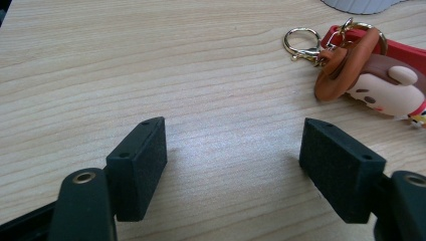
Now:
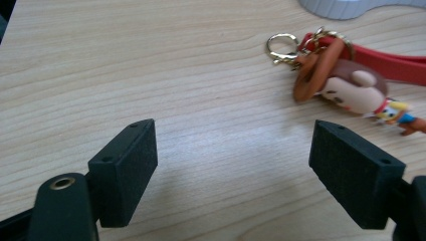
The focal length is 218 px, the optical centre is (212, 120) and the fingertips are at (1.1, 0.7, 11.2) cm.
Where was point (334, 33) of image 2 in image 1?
[365, 25]
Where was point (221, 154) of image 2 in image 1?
[236, 158]
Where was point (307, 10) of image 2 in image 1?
[327, 4]
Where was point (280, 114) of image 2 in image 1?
[301, 116]
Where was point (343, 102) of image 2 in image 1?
[375, 103]
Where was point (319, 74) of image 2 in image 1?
[350, 70]
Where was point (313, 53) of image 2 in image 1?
[340, 48]
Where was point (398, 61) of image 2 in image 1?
out of view
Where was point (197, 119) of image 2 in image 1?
[209, 120]
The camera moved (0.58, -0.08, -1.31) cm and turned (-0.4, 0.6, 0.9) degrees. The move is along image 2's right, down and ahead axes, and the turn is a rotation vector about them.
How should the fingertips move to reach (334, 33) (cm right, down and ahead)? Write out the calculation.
Match in image 1: (365, 25)
Lens distortion: small
With the camera's turn undone = (365, 25) rotated by (0.4, -0.6, -0.9) degrees = (361, 22)
Parallax in x = 361 - 334 = 27 px
Pixels from centre = 361 - 212 = 149 px
Depth = (focal length * move right - pixels from centre * move ahead) / parallax = (218 * 0.58 - 149 * (-1.31)) / 27 = (126.44 - (-195.19)) / 27 = 321.63 / 27 = 11.9 cm
Right of the camera = (x - centre x) * depth / focal length = (334 - 212) * 11.9 / 218 = 6.7 cm
Down from the camera = (y - centre y) * depth / focal length = (33 - 120) * 11.9 / 218 = -4.7 cm
Offset = (right, down, depth) - fingertips = (6.7, -4.7, 11.9) - (1.1, 0.7, 11.2) = (5.6, -5.4, 0.7) cm
Is that point where the fingertips would close? no
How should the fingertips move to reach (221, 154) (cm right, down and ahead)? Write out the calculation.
Match in image 1: (236, 158)
Lens distortion: small
With the camera's turn undone = (236, 158) rotated by (0.4, -0.6, -0.9) degrees = (234, 156)
Parallax in x = 234 - 221 = 13 px
Pixels from centre = 234 - 212 = 22 px
Depth = (focal length * move right - pixels from centre * move ahead) / parallax = (218 * 0.58 - 22 * (-1.31)) / 13 = (126.44 - (-28.82)) / 13 = 155.26 / 13 = 11.9 cm
Right of the camera = (x - centre x) * depth / focal length = (221 - 212) * 11.9 / 218 = 0.5 cm
Down from the camera = (y - centre y) * depth / focal length = (154 - 120) * 11.9 / 218 = 1.9 cm
Offset = (right, down, depth) - fingertips = (0.5, 1.9, 11.9) - (1.1, 0.7, 11.2) = (-0.6, 1.2, 0.7) cm
Is that point where the fingertips would close? maybe
